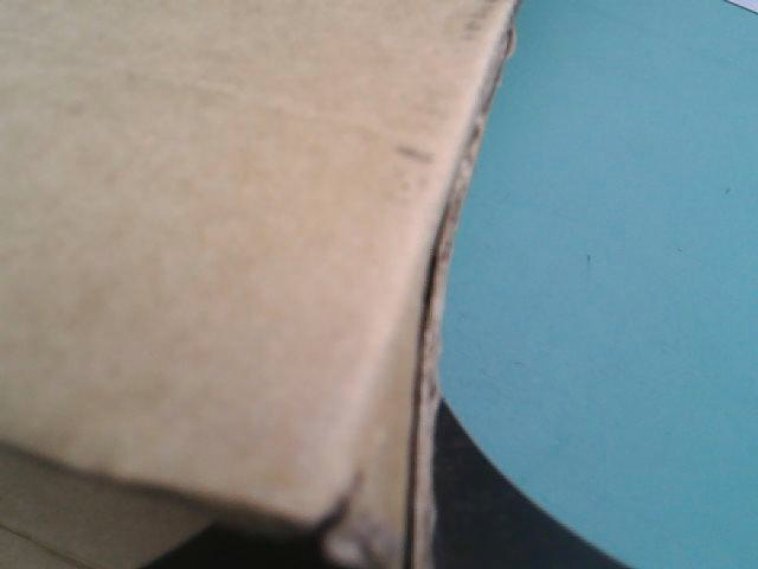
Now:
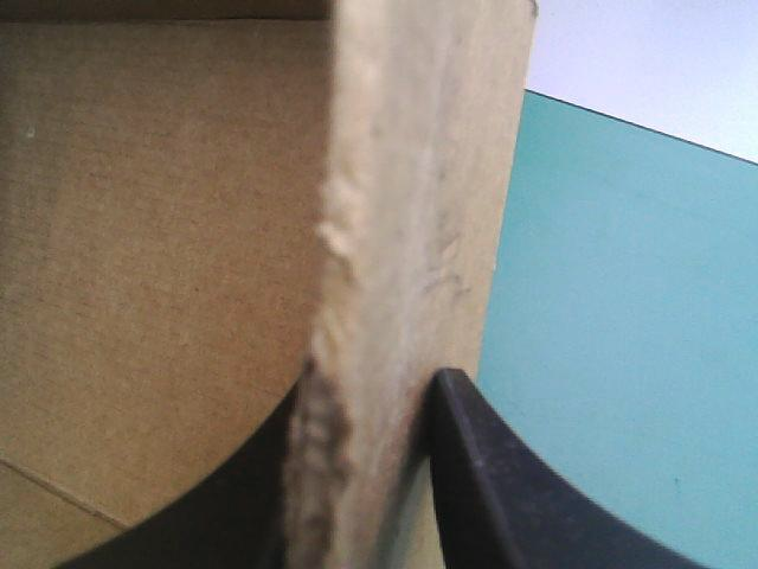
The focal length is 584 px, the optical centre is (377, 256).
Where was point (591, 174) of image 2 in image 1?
out of view
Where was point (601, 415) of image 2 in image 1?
[516, 193]
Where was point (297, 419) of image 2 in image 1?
on the gripper
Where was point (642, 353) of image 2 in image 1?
[565, 141]
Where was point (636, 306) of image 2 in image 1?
[564, 98]
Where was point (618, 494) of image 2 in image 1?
[526, 266]
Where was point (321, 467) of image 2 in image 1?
moved
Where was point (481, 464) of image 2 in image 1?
on the gripper
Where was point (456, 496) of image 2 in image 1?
on the gripper
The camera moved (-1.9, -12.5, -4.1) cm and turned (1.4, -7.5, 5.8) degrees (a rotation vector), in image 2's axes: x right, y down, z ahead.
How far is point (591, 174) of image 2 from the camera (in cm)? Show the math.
Match in image 1: out of view, so can't triangulate
Depth: about 40.6 cm
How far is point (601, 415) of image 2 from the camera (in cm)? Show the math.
Match in image 1: (516, 193)
Lens distortion: small
Corrected for the turn = (516, 193) rotated by (-1.4, 7.5, -5.8) degrees = (592, 187)
Shift in y = 187 - 415 = -228 px
Pixels from centre = 187 - 256 = -69 px
Depth = (focal length * move down - pixels from centre * move ahead) / shift = (584 * (-12.5) - (-69) * (-4.1)) / (-228) = (-7300 - 282.9) / (-228) = -7582.9 / (-228) = 33.3 cm
